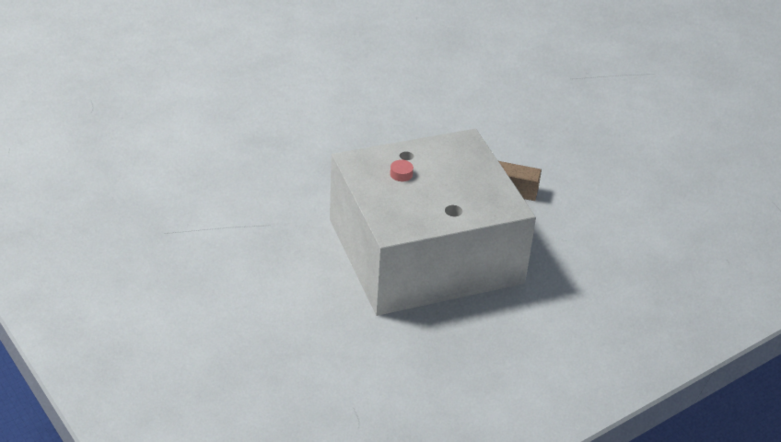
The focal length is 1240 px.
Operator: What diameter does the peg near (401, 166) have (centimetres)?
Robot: 1.6
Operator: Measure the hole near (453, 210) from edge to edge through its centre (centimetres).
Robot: 1.2
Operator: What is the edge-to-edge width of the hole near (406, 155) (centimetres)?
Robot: 1.1
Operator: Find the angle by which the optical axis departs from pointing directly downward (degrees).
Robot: 50
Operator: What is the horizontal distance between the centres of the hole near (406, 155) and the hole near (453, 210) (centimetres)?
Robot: 6.7
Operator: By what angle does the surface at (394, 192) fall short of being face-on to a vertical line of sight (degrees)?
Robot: 0
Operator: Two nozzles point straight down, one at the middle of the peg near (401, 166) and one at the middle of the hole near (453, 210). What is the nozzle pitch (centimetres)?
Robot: 5.2
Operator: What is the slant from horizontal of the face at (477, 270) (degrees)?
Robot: 90
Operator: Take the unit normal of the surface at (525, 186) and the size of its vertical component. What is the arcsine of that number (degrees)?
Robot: 0
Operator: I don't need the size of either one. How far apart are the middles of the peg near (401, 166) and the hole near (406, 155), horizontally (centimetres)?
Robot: 2.2
